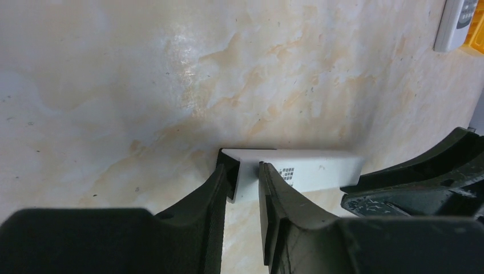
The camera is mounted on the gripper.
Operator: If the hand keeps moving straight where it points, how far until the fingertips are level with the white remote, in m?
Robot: Approx. 0.202 m.
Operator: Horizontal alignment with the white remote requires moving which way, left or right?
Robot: The white remote? right.
